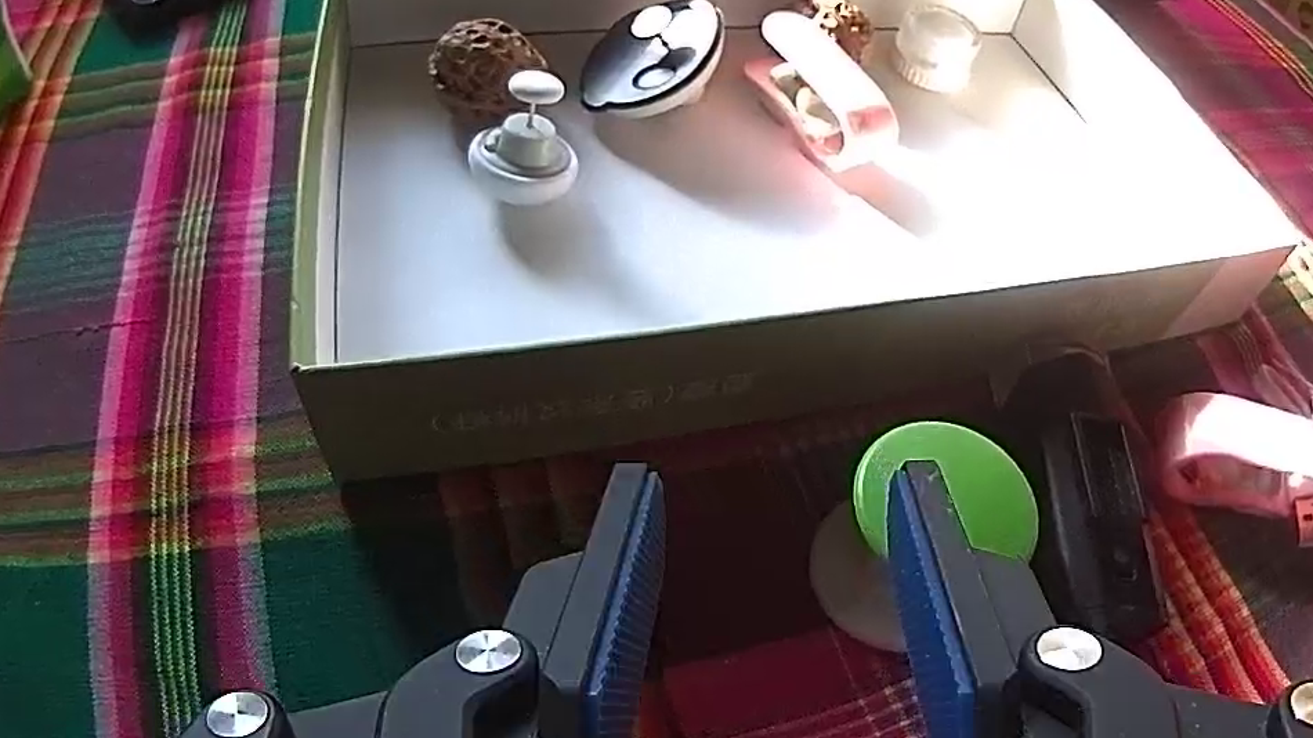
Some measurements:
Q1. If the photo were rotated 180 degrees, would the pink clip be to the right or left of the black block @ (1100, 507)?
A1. right

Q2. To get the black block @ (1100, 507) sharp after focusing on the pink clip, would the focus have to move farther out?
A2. no

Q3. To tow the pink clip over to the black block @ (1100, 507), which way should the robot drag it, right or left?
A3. right

